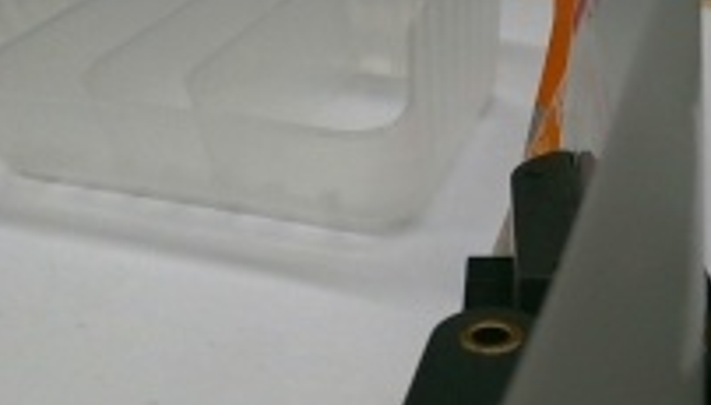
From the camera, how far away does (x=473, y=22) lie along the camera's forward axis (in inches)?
12.53

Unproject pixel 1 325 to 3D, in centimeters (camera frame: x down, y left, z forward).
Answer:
(4.5, 12.6, 31.1)

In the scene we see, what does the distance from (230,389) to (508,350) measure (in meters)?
0.204

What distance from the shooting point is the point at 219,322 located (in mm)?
289

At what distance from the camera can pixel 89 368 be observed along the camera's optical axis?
0.933 ft

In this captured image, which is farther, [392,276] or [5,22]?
[5,22]

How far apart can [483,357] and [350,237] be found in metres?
0.242

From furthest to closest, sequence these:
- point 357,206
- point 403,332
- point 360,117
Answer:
1. point 360,117
2. point 357,206
3. point 403,332

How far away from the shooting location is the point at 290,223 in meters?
0.327

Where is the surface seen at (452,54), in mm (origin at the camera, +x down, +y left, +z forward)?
(-59, -39, 301)

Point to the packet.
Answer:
(631,206)

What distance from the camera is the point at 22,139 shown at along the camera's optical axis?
1.203 feet

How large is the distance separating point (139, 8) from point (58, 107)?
0.099 m

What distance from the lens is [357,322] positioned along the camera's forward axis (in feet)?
0.909

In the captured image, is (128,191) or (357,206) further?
(128,191)

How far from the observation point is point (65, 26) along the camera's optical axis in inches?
15.00

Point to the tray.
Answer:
(241,54)

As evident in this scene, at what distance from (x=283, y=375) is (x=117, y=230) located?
11.9 cm

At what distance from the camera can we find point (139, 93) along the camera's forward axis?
34.6cm
